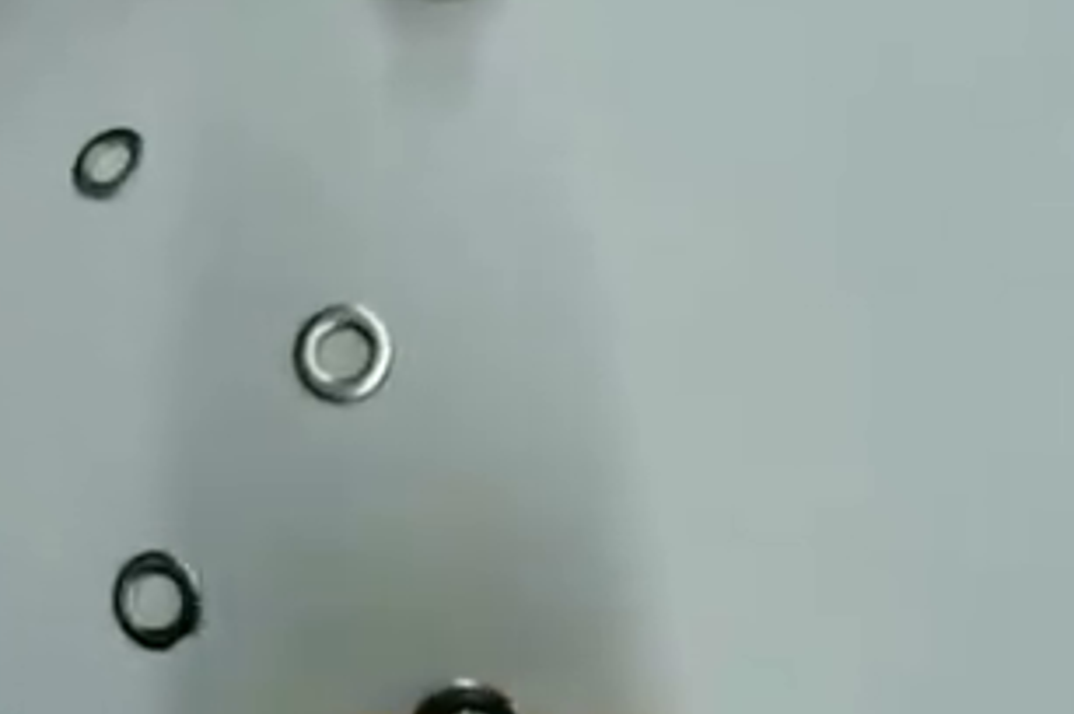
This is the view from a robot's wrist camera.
- the small washer at column 341, row 323 grasp width: 0.02 meters.
- depth at the small washer at column 341, row 323: 0.14 meters.
